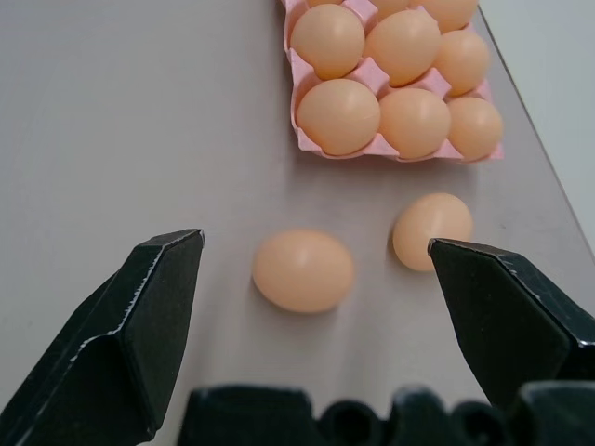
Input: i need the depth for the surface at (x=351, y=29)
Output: 8.1 inches
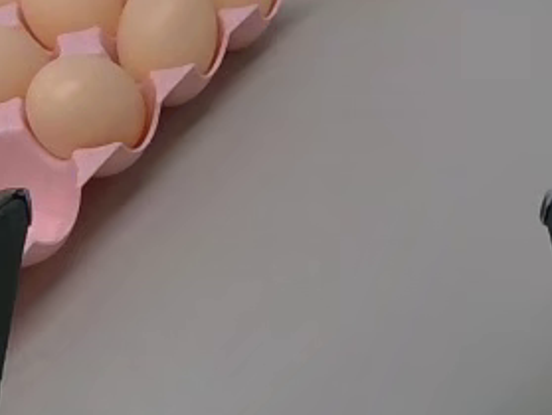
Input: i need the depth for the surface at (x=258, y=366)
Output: 9.1 inches
